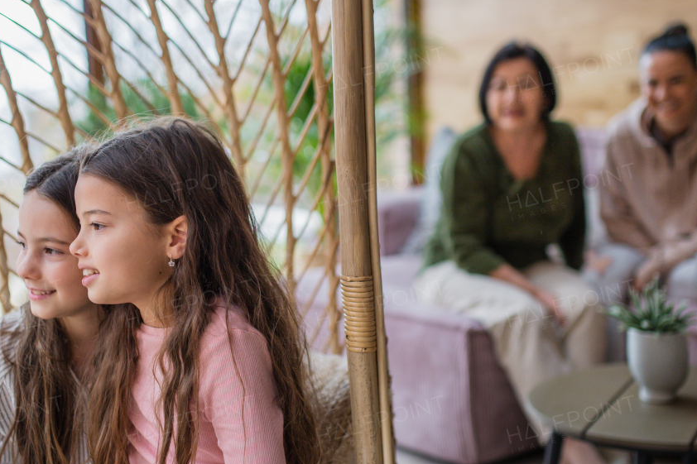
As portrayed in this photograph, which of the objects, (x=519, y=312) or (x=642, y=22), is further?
(x=642, y=22)

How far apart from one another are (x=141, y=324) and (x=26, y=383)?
17cm

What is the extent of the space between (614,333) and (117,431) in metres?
1.57

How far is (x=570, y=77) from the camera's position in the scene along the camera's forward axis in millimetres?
3069

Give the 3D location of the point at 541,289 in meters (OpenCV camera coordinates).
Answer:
(0.53, 0.16, 2.09)

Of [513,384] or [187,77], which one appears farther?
[187,77]

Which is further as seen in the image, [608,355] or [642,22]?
[642,22]

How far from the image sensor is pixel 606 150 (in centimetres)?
236

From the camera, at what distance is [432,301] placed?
211 centimetres

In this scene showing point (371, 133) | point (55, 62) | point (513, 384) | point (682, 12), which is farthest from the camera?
point (682, 12)

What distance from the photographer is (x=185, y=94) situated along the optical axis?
2769 millimetres

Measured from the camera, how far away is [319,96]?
106cm

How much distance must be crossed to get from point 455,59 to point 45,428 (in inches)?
116

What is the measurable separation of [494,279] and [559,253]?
45 cm

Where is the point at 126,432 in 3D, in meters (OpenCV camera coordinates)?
(-0.25, 0.23, 0.84)

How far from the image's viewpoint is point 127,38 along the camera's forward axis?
2777 mm

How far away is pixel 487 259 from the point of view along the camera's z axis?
2.07 meters

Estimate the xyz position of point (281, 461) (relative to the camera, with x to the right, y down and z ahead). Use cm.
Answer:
(-7, 23, 75)

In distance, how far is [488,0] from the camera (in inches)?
132

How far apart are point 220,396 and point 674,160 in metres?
1.87

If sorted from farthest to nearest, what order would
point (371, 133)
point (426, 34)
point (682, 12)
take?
point (426, 34) > point (682, 12) > point (371, 133)

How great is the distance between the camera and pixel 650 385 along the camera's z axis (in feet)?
4.94

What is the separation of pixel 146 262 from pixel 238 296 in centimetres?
10
